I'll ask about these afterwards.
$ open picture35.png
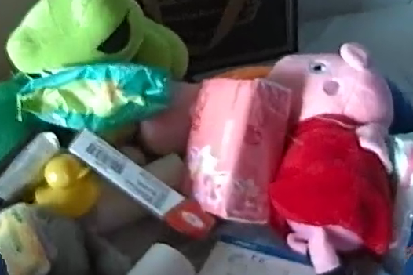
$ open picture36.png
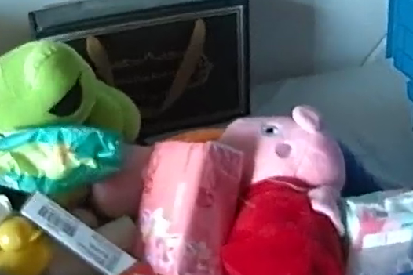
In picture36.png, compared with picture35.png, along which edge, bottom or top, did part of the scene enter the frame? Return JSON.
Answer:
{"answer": "top"}
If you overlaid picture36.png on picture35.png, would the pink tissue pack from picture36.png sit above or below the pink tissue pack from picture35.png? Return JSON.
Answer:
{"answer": "below"}
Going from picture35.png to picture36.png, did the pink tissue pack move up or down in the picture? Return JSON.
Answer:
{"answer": "down"}
